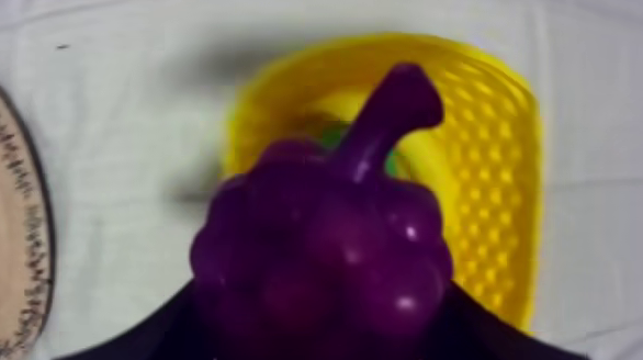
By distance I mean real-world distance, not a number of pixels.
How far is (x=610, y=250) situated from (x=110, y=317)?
0.470 m

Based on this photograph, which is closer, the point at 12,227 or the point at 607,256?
the point at 12,227

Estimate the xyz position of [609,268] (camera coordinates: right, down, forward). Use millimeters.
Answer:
(289, 88, 351)

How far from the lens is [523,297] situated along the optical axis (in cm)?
24.5

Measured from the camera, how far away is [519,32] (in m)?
0.323

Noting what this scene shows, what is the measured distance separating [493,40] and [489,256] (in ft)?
0.582

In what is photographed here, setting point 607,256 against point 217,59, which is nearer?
point 217,59

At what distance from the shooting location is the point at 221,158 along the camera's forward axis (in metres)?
0.314

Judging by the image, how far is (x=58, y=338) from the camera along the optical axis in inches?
12.39

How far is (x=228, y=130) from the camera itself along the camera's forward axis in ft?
0.690

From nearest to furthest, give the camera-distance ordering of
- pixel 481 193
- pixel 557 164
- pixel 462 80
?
1. pixel 462 80
2. pixel 481 193
3. pixel 557 164

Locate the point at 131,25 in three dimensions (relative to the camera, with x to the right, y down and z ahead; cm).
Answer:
(-15.2, -12.3, 30.0)

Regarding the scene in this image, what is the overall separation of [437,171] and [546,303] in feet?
0.594

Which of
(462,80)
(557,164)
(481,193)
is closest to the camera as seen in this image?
(462,80)

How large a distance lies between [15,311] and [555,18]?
558mm

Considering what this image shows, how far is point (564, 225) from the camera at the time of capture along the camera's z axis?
1.120 feet

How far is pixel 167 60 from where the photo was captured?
305mm

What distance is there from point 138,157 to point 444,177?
0.761 feet

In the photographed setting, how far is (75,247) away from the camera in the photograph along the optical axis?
31.0 centimetres

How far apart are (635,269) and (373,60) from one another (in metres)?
0.363

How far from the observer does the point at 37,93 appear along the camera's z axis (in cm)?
29.8

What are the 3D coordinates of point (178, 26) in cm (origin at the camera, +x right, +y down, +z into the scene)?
(-11.1, -11.9, 30.3)
